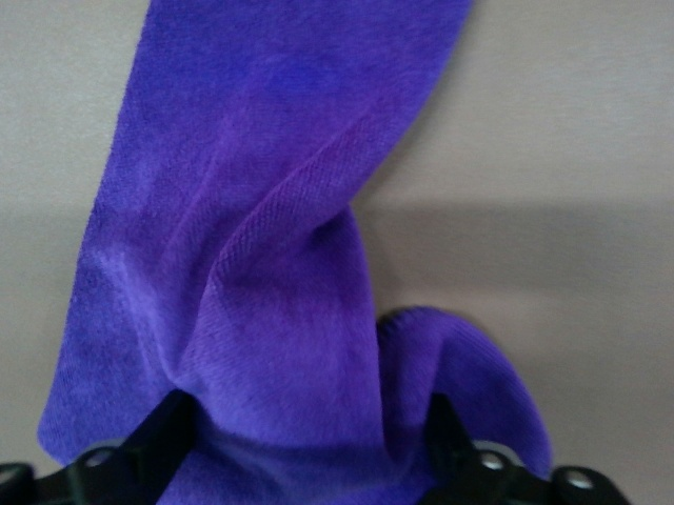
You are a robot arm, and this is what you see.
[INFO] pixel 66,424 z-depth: 0.149m
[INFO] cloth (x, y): 273,189
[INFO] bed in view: no
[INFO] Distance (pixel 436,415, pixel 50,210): 0.152m
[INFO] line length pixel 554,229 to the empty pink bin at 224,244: can't see any empty pink bin
